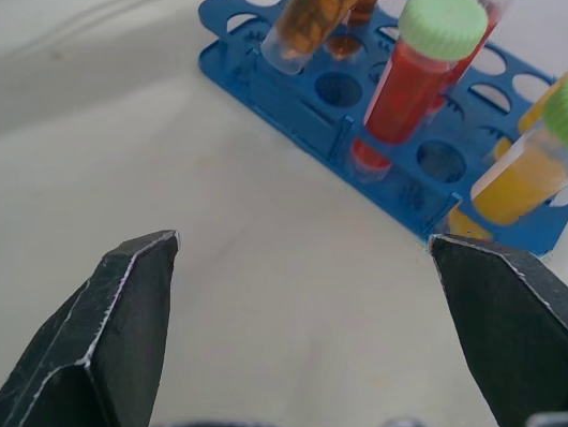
(1) Which is nearer to the camera, would you say: the surface at (493, 379) or the surface at (372, 129)?
Solution: That's the surface at (493, 379).
(2) Tell me how far it is between the surface at (285, 187) and the surface at (44, 341). In centimetres, please.
Solution: Roughly 21.0 centimetres.
(3) Distance from the surface at (274, 147) to the surface at (372, 129) (centimetres)?
Solution: It's about 6.8 centimetres.
(4) Camera-wise, the surface at (285, 187) or the surface at (44, 341), which is closer?
Solution: That's the surface at (44, 341).
